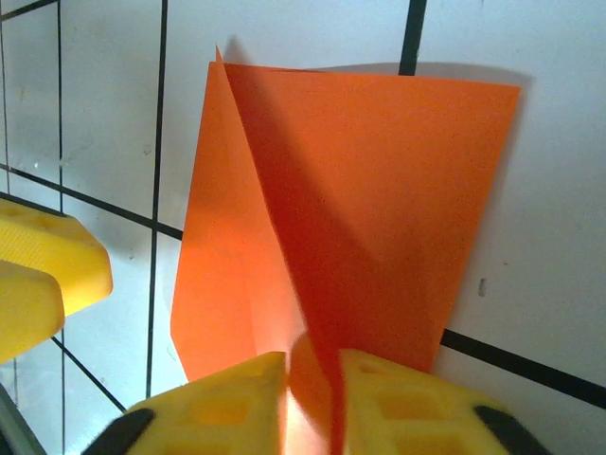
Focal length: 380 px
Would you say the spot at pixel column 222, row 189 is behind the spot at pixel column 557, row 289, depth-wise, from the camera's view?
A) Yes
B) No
A) Yes

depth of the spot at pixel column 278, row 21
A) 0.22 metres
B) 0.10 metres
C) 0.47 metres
B) 0.10 metres

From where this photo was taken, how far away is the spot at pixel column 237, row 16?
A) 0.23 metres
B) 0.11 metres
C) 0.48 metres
B) 0.11 metres

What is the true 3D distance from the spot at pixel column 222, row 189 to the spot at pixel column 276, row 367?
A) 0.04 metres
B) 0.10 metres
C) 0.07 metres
C) 0.07 metres

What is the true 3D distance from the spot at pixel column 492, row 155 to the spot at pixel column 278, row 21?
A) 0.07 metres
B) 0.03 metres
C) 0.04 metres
A) 0.07 metres

